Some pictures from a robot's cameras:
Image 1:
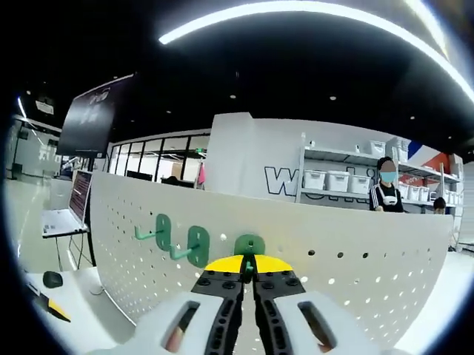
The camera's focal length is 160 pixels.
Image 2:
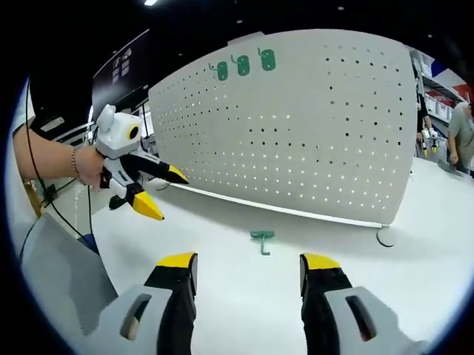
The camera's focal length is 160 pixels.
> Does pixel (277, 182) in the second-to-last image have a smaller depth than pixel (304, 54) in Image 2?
Nope
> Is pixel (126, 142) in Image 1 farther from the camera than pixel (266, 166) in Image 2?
Yep
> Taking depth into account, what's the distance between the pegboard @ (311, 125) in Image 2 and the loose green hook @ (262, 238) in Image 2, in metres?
0.21 m
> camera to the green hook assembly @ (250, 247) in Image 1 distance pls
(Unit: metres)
0.12 m
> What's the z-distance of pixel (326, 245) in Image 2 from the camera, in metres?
0.24 m
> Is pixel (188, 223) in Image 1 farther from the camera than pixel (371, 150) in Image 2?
Nope
